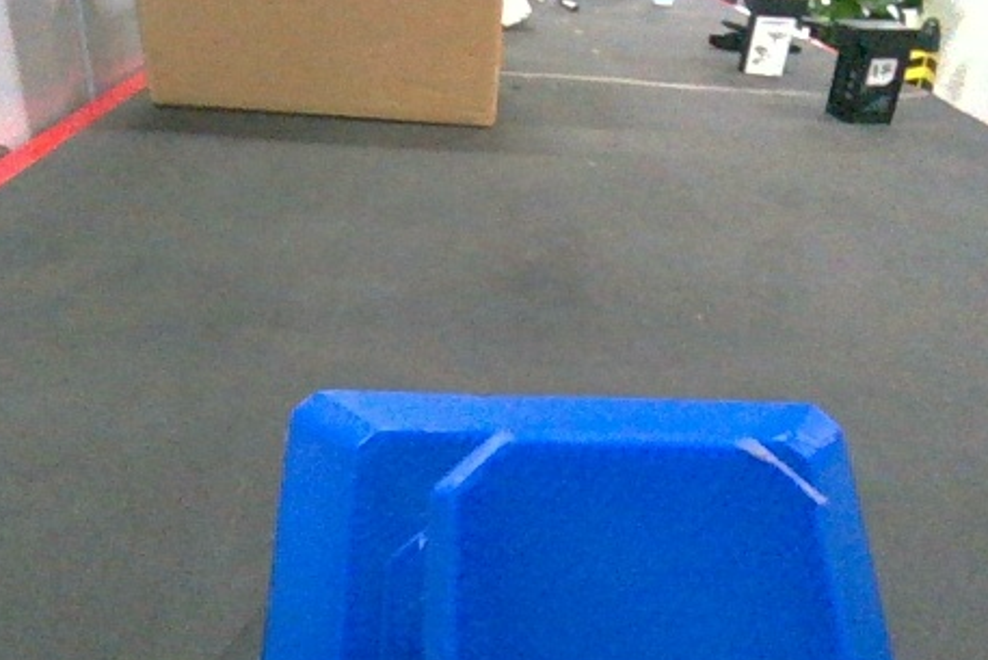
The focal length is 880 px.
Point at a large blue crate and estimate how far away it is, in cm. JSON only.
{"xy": [634, 641], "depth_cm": 6.3}
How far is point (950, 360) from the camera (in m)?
0.654
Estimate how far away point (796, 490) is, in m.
0.067
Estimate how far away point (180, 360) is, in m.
0.591
